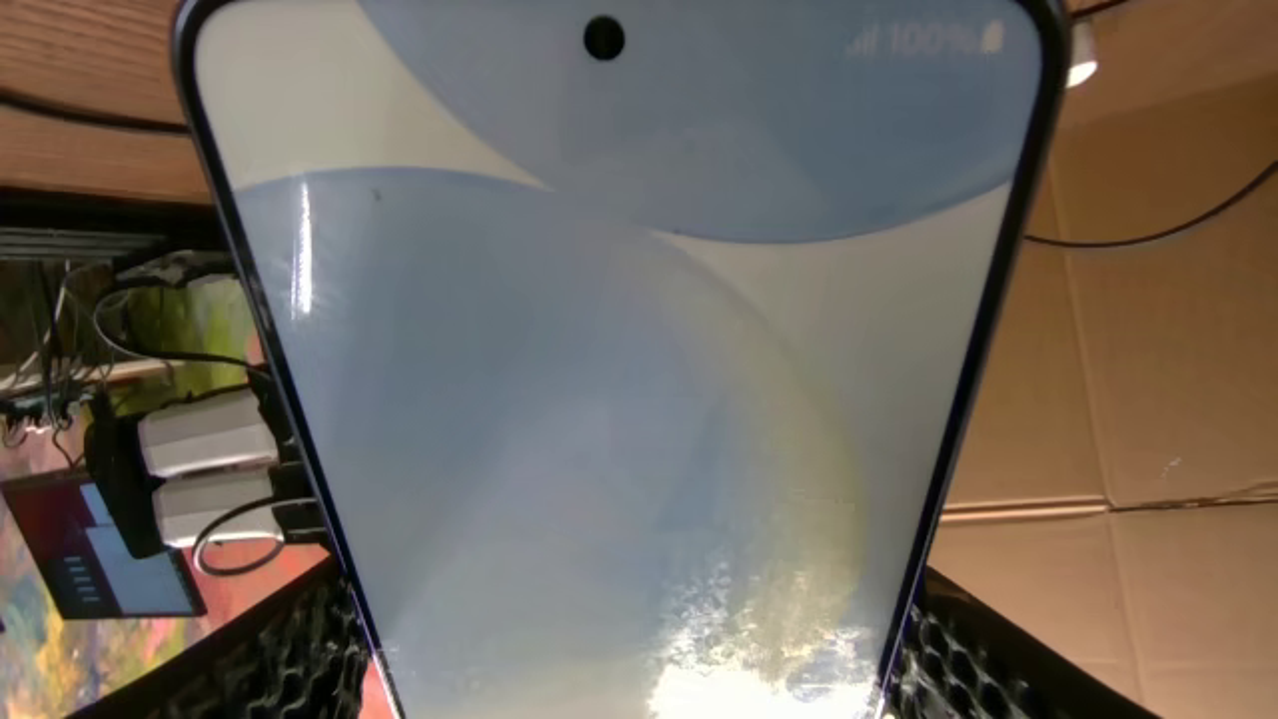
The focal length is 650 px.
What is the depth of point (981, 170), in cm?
5.7
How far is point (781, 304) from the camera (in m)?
0.063
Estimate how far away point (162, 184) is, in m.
0.337
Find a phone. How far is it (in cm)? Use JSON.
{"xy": [624, 226], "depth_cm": 6.0}
